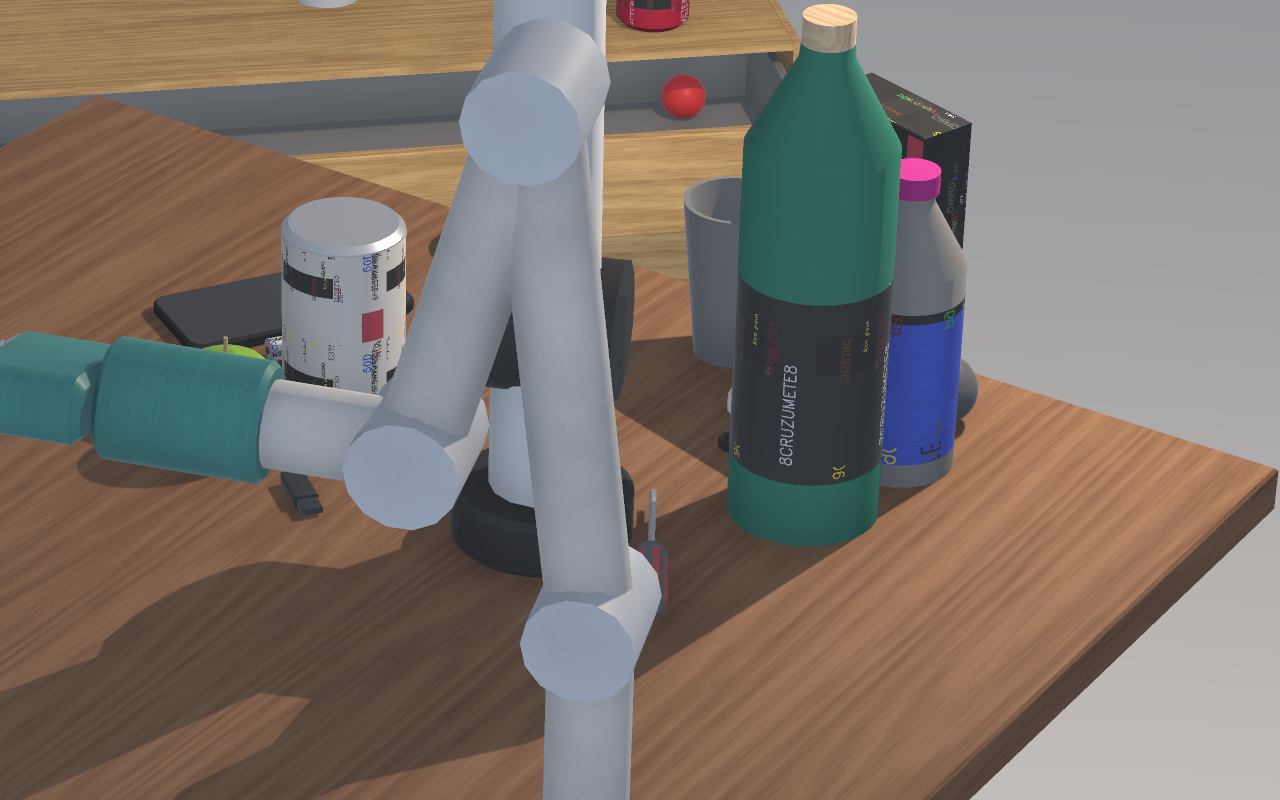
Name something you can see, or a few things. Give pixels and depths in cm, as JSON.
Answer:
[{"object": "bottle", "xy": [814, 297], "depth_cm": 248.8}, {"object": "can", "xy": [343, 293], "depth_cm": 264.5}]

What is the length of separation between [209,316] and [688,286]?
12.02 inches

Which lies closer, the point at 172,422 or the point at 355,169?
the point at 172,422

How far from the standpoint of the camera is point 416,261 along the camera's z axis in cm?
286.3

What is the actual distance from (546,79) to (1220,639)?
221.5cm

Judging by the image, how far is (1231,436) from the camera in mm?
4399

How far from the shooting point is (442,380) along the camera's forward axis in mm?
2046

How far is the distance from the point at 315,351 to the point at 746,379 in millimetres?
285

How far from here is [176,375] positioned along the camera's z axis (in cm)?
208.3

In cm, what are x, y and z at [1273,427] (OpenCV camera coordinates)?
(62.2, 2.7, 441.8)

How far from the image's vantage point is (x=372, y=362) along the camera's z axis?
8.771 feet

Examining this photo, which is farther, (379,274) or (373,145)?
(373,145)

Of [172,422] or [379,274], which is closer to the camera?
[172,422]

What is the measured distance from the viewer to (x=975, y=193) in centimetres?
485.6

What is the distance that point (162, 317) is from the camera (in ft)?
9.101

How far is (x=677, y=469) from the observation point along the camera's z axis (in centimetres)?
263.9

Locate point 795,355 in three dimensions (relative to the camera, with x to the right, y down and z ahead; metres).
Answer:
(0.087, -0.025, 2.507)

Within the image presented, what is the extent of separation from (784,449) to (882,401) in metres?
0.064
